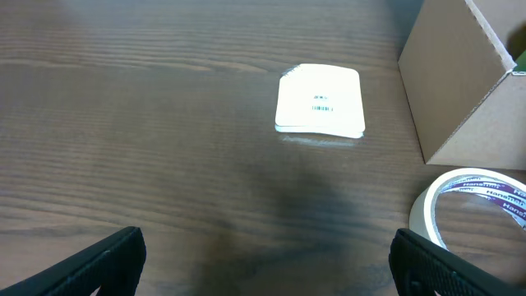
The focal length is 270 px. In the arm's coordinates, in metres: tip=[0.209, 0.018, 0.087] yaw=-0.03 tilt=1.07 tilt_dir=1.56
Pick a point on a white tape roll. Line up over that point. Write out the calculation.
White tape roll: pixel (482, 182)
Spot straight below the gripper: (267, 285)
Offset right in the picture ≈ 0.156 m
Offset up in the picture ≈ 0.065 m
Picture right, in the arm's axes = (cos(yaw), sin(yaw)) = (cos(-0.03), sin(-0.03)) = (1.000, -0.030)
Picture up, in the arm's axes = (-sin(yaw), cos(yaw)) = (0.030, 1.000)
Move = offset right × picture right + offset up × picture up = 0.156 × (1.000, -0.030) + 0.065 × (0.030, 1.000) = (0.158, 0.060) m
Goal = tip + move = (0.209, 0.018) + (0.158, 0.060) = (0.367, 0.078) m
Distance to move = √(0.158² + 0.060²) = 0.169 m
Already lined up (within 0.02 m)? 0.169 ≥ 0.02, so no
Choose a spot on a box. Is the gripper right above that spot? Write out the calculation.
Box: pixel (464, 85)
Spot straight below the gripper: (267, 285)
Offset right in the picture ≈ 0.133 m
Offset up in the picture ≈ 0.109 m
Picture right, in the arm's axes = (cos(yaw), sin(yaw)) = (cos(-0.03), sin(-0.03)) = (1.000, -0.030)
Picture up, in the arm's axes = (-sin(yaw), cos(yaw)) = (0.030, 1.000)
Move = offset right × picture right + offset up × picture up = 0.133 × (1.000, -0.030) + 0.109 × (0.030, 1.000) = (0.136, 0.105) m
Goal = tip + move = (0.209, 0.018) + (0.136, 0.105) = (0.345, 0.123) m
Distance to move = √(0.136² + 0.105²) = 0.172 m
Lined up (within 0.02 m)? 0.172 ≥ 0.02, so no
